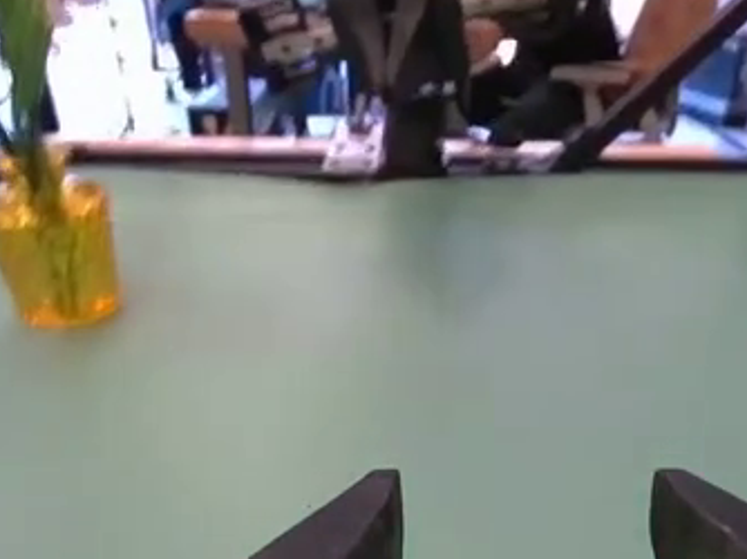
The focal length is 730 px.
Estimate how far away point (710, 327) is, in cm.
46.4
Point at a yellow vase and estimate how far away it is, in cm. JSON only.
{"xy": [43, 224], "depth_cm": 40.9}
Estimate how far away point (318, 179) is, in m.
0.680
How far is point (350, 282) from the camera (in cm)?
50.2
